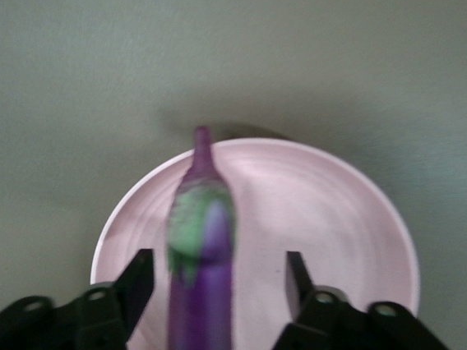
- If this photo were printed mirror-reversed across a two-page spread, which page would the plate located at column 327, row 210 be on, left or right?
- Left
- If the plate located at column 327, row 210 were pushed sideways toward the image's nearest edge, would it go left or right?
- Right
